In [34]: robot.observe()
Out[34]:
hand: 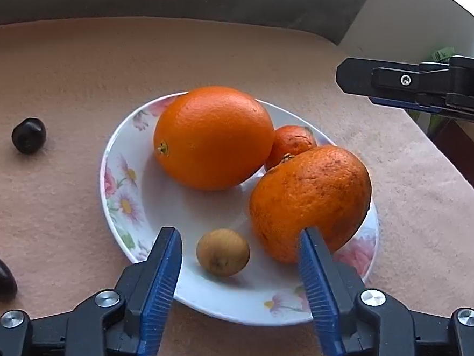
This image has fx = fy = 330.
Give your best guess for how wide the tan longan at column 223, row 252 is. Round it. 1 inch
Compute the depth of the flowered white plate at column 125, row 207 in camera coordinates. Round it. 7 inches
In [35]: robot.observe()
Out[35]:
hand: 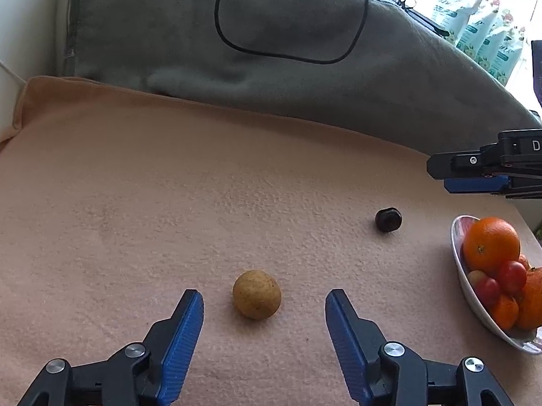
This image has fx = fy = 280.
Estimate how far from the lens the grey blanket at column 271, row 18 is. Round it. 9 inches
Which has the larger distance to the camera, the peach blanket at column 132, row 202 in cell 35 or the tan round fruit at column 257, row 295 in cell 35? the peach blanket
